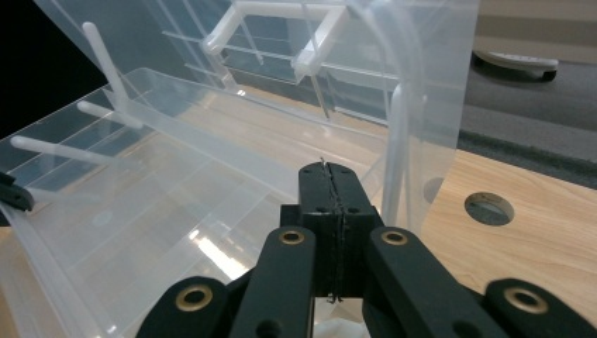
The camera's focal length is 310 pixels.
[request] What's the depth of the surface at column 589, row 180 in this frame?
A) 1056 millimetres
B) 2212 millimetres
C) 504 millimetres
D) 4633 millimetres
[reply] A
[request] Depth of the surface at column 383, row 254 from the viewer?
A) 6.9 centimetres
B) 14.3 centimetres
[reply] A
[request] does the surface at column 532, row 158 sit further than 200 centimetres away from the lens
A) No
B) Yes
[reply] A
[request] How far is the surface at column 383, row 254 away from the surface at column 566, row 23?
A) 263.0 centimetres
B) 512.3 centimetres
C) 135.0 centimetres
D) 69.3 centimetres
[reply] C
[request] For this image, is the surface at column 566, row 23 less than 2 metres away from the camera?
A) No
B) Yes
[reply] B
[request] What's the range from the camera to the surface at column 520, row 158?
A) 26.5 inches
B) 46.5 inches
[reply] B
